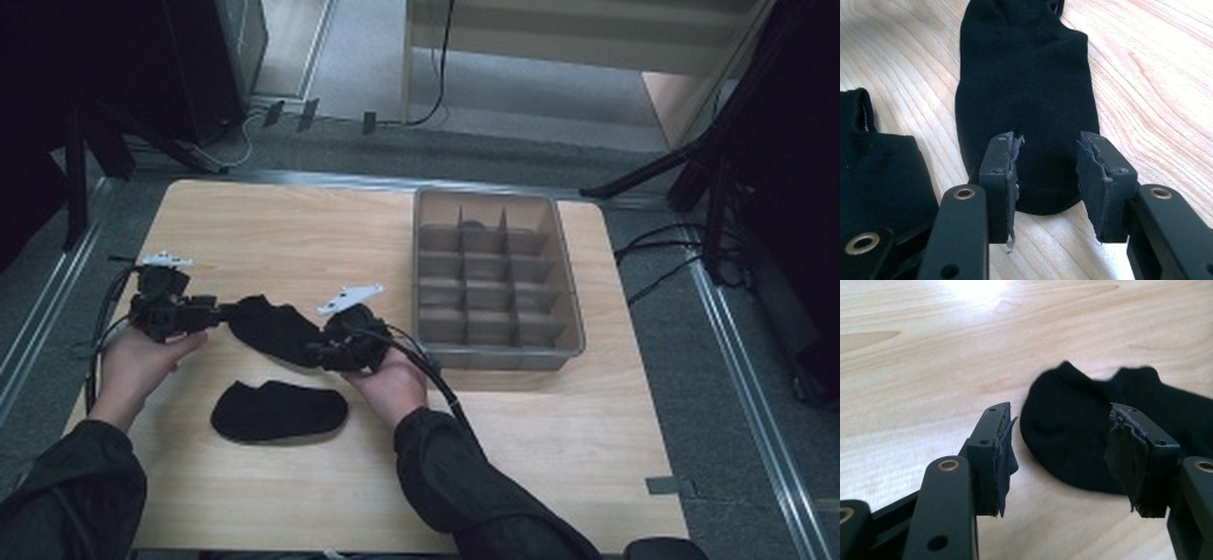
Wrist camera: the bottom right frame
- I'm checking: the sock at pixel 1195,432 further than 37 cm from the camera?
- no
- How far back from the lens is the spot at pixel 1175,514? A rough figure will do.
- about 7 cm
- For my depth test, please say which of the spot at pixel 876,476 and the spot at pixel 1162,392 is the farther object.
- the spot at pixel 1162,392
